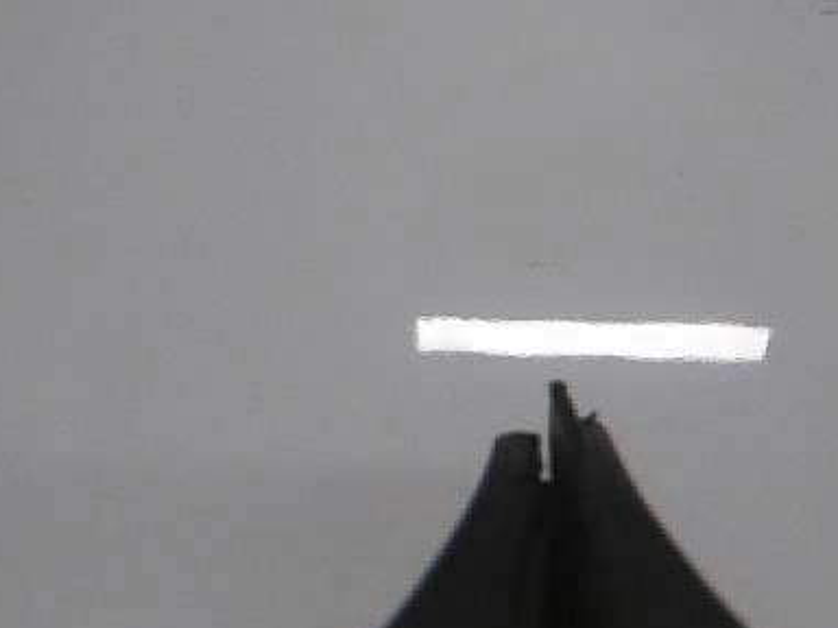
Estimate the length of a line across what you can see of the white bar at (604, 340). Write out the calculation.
Actual span: about 11.1 cm
Edge pixels: (417, 336), (766, 344)
Apparent span = sqrt((766 - 417)^2 + (344 - 336)^2) = 349 px
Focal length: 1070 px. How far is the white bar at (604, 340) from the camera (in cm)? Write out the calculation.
Distance = focal length * actual span / apparent span = 1070 * 11.1 / 349 = 34.0 cm
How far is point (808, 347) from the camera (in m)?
0.341
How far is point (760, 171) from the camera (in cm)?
35.0
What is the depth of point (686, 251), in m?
0.346
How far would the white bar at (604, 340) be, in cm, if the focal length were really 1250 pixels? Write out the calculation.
Distance = focal length * actual span / apparent span = 1250 * 11.1 / 349 = 39.8 cm
